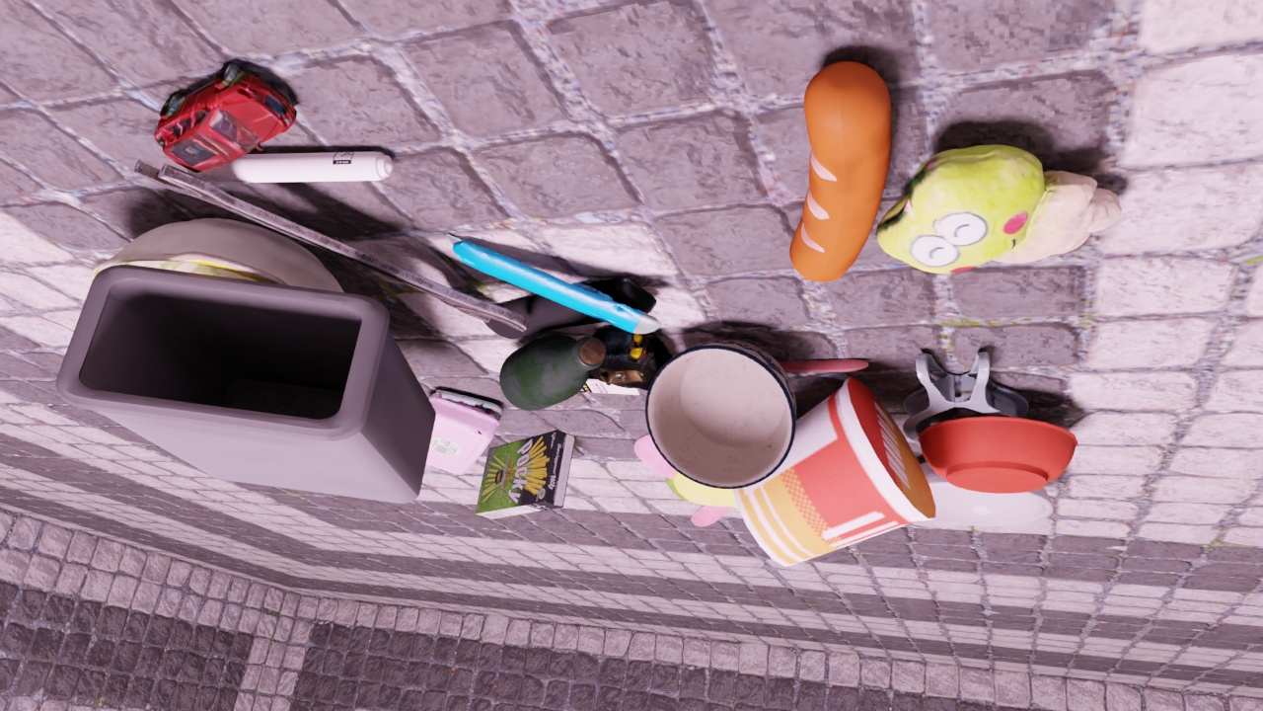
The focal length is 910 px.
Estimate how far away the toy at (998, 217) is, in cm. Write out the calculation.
Opposite edges: (875, 232), (1119, 198)
Real span ≈ 12.7 cm
Apparent span = sqrt((1119 - 875)^2 + (232 - 198)^2) = 246 px
Depth = focal length * real span / apparent span = 910 * 12.7 / 246 = 47.0 cm
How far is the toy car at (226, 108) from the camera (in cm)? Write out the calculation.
Opposite edges: (163, 152), (286, 82)
Real span ≈ 7.8 cm
Apparent span = sqrt((286 - 163)^2 + (152 - 82)^2) = 142 px
Depth = focal length * real span / apparent span = 910 * 7.8 / 142 = 50.0 cm
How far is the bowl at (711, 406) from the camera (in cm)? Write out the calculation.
Opposite edges: (645, 414), (796, 414)
Real span ≈ 11.8 cm
Apparent span = 796 - 645 = 151 px
Depth = focal length * real span / apparent span = 910 * 11.8 / 151 = 71.1 cm
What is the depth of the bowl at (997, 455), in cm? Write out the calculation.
Opposite edges: (921, 450), (1075, 450)
Real span ≈ 12.6 cm
Apparent span = 1075 - 921 = 154 px
Depth = focal length * real span / apparent span = 910 * 12.6 / 154 = 74.5 cm
